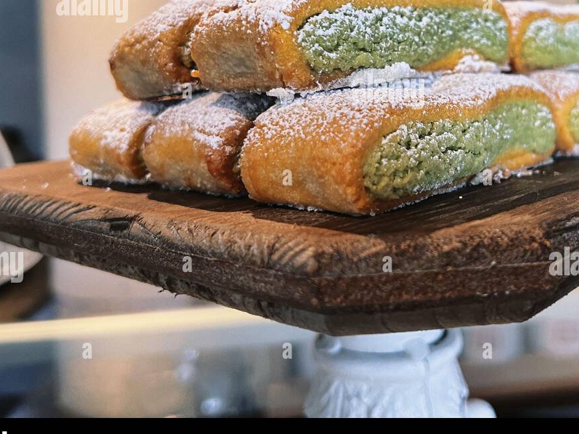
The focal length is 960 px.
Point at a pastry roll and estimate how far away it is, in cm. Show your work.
Location: (394, 141)
Endpoints: (241, 167), (550, 117)
Size in pixels = √((550 − 241)² + (167 − 117)²) = 313 px
Actual size ≈ 9.6 cm
Distance = focal length × actual size / size in pixels = 960 × 9.6 / 313 = 29.4 cm
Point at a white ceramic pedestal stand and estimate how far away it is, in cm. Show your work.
Location: (391, 377)
Endpoints: (315, 377), (489, 406)
Size in pixels = √((489 − 315)² + (406 − 377)²) = 176 px
Actual size ≈ 6.4 cm
Distance = focal length × actual size / size in pixels = 960 × 6.4 / 176 = 34.9 cm
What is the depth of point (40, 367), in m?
0.394
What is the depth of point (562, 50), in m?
0.406
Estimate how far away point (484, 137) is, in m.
0.319
